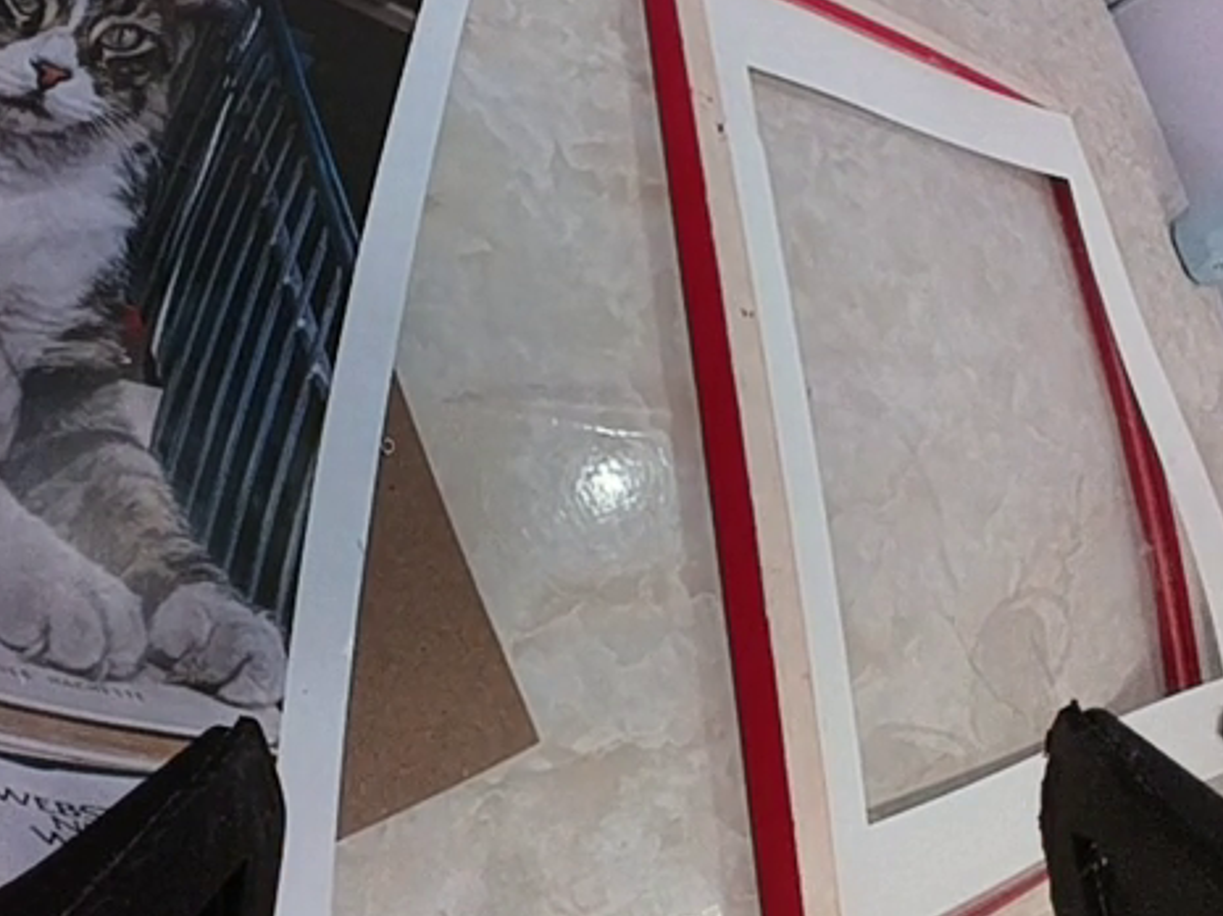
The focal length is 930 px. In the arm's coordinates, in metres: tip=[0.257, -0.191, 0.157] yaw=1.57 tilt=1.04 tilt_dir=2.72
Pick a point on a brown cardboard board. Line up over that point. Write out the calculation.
Brown cardboard board: pixel (440, 714)
Where the gripper would land: (316, 748)
Error right in the image ≈ 0.034 m
Error up in the image ≈ 0.011 m
Image right, in the arm's axes = (cos(yaw), sin(yaw)) = (cos(1.57), sin(1.57)) = (0.001, 1.000)
Image up, in the arm's axes = (-sin(yaw), cos(yaw)) = (-1.000, 0.001)
Move = error right · image right + error up · image up = 0.034 · (0.001, 1.000) + 0.011 · (-1.000, 0.001) = (-0.011, 0.034) m
Target = tip + move = (0.257, -0.191) + (-0.011, 0.034) = (0.246, -0.157) m
Length of the move = √((-0.011)² + 0.034²) = 0.036 m
Lined up already (within 0.02 m)? 0.036 ≥ 0.02, so no
